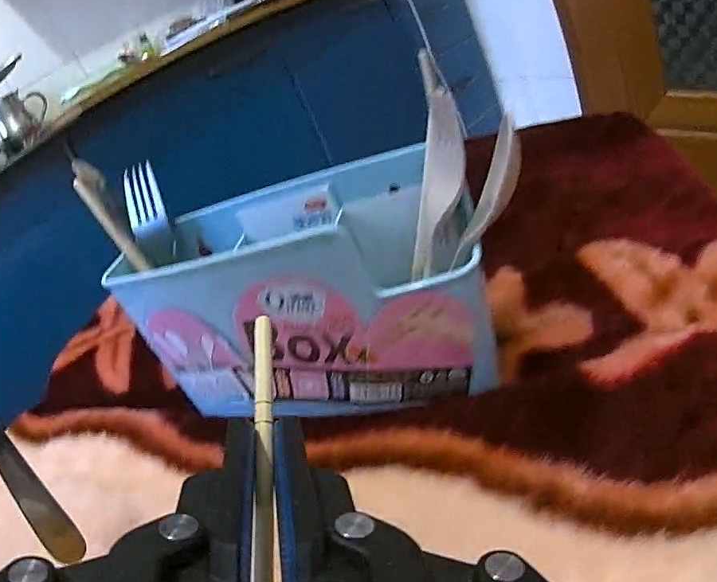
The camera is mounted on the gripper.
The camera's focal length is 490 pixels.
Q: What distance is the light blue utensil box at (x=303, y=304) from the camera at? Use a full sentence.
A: The estimated depth of the light blue utensil box at (x=303, y=304) from the camera is 21.2 centimetres.
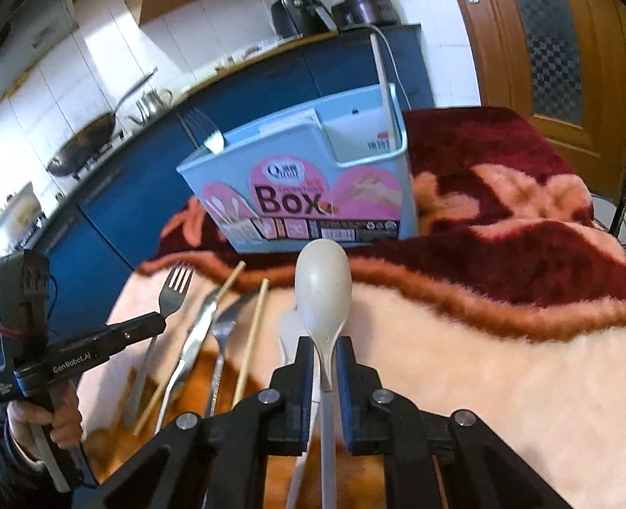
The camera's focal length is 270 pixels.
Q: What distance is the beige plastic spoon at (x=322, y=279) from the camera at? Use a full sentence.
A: The estimated depth of the beige plastic spoon at (x=322, y=279) from the camera is 13.0 centimetres.
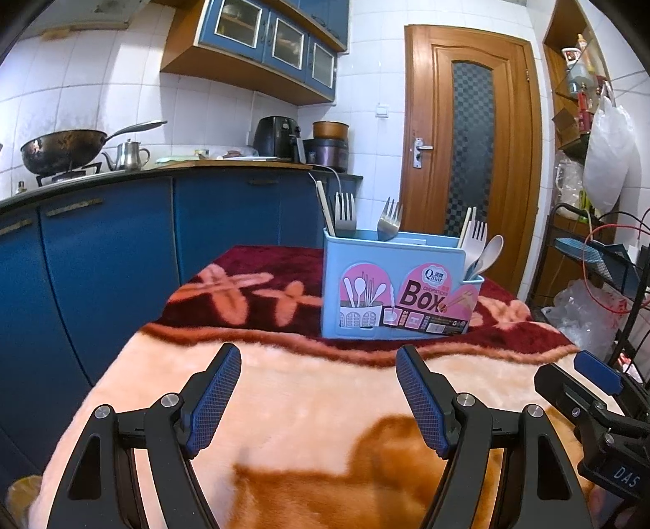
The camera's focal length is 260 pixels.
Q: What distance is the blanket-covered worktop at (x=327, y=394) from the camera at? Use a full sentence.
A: The estimated depth of the blanket-covered worktop at (x=327, y=394) from the camera is 18.5 centimetres.
